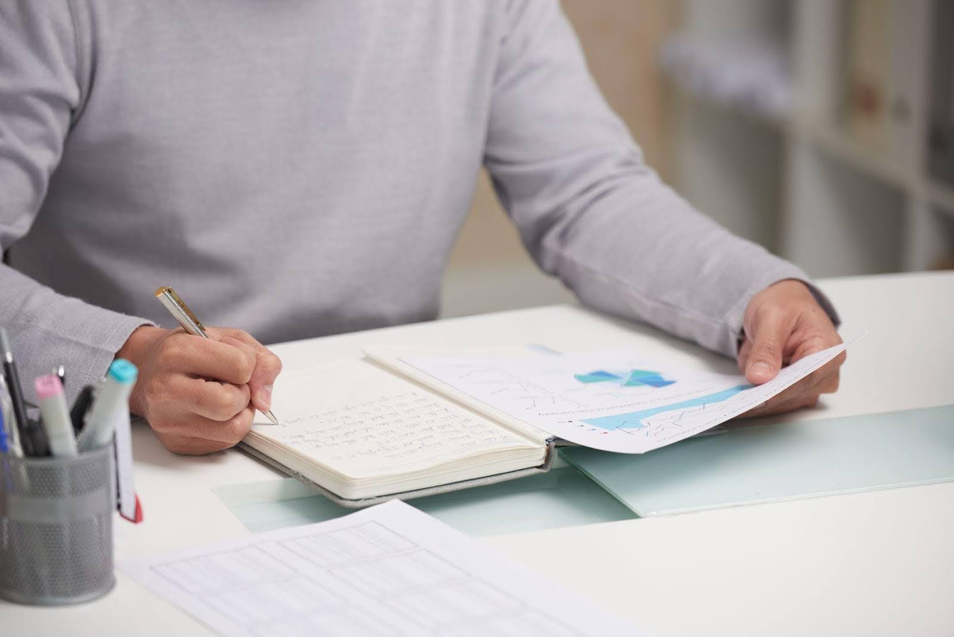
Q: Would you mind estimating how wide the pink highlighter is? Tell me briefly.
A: 1.3 cm or so.
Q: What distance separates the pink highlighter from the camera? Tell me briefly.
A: Estimated at 83.8 cm.
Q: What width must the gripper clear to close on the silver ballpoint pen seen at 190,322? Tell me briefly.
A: That'd be about 0.9 cm.
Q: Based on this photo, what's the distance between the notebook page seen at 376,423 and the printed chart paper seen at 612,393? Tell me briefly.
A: Roughly 15.6 cm.
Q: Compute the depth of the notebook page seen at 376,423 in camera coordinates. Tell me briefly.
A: Looks like 104.0 cm.
